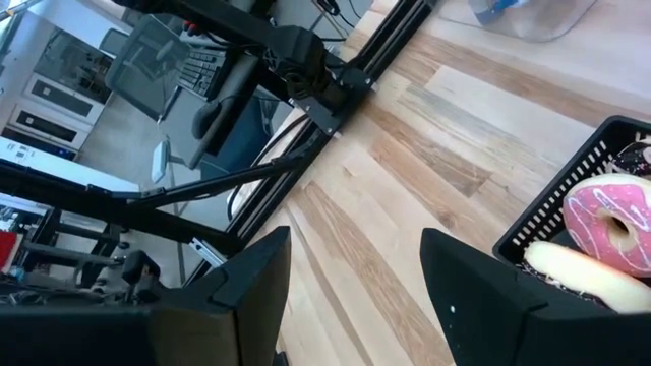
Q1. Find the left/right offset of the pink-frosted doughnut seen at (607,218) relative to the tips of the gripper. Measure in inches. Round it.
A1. right: 8

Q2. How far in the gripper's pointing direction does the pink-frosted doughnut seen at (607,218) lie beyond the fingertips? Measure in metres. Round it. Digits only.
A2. 0.14

